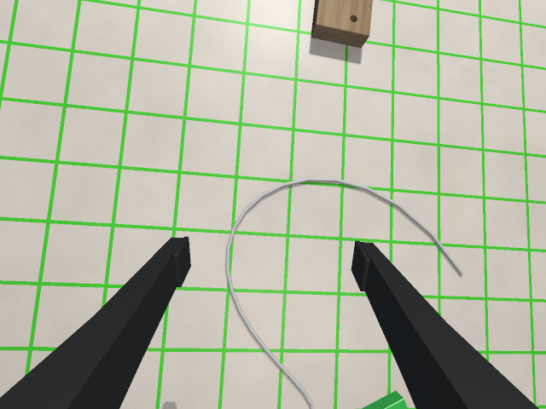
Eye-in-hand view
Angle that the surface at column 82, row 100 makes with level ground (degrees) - 0 degrees
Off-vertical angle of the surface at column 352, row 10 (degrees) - 90 degrees
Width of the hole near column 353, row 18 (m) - 0.007m
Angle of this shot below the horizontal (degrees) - 80 degrees
